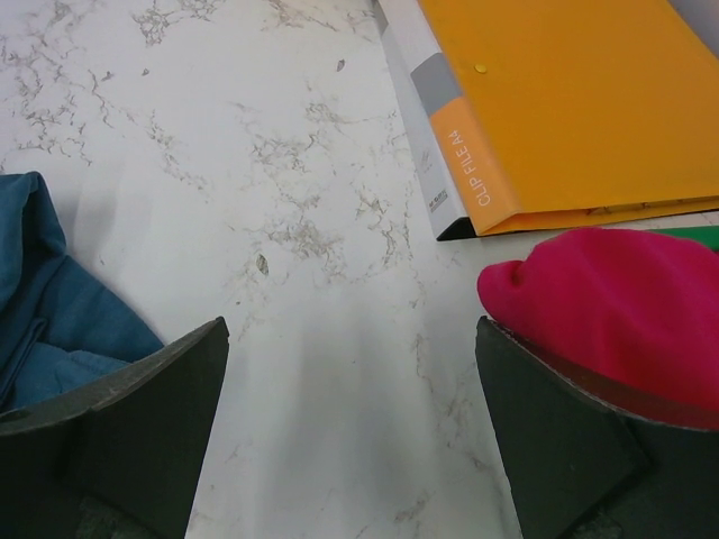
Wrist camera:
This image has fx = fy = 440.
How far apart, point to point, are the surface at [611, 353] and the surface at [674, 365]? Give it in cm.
1.4 centimeters

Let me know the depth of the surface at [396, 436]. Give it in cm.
19.2 centimeters

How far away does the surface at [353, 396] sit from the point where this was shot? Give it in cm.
20.1 centimeters

